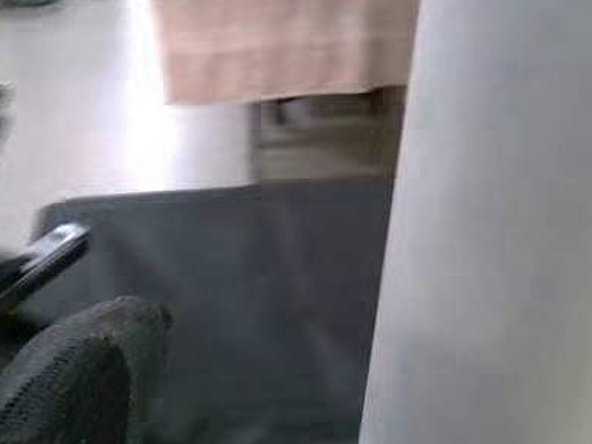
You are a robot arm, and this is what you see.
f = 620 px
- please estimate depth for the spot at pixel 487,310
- 6.3 cm
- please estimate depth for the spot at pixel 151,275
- 37.0 cm
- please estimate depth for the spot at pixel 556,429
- 6.5 cm
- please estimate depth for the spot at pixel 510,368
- 6.4 cm
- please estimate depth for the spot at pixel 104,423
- 7.5 cm
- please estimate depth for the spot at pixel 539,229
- 6.0 cm
